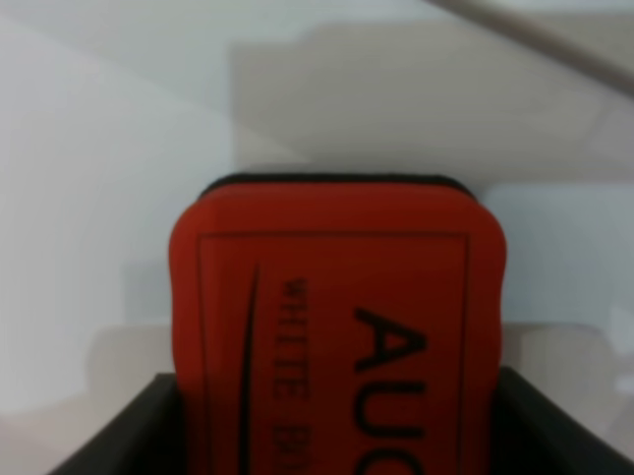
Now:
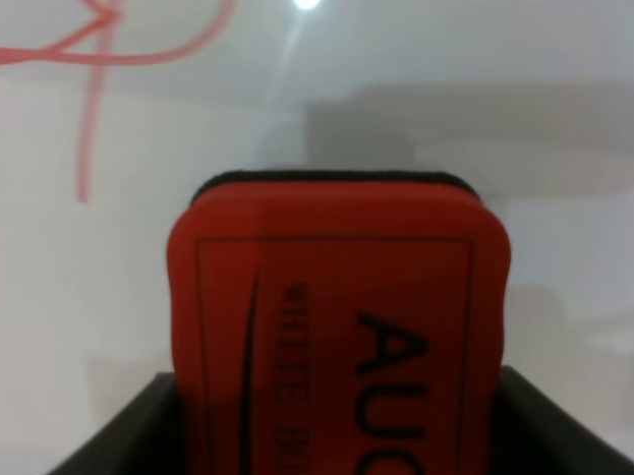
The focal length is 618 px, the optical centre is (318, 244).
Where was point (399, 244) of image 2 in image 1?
moved
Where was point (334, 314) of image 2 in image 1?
moved
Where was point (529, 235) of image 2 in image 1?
out of view
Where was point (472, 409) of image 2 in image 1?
moved
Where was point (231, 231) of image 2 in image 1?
moved
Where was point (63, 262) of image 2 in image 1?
out of view
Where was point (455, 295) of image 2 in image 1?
moved
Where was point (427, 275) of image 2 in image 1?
moved
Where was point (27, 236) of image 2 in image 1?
out of view
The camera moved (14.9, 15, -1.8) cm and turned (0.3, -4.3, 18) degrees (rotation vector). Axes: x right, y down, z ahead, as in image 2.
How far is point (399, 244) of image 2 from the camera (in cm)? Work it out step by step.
Same point in image 1: it moved, so can't triangulate
Estimated depth ≈ 11.4 cm
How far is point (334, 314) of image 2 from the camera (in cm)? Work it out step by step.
Same point in image 1: it moved, so can't triangulate
Estimated depth ≈ 11.8 cm
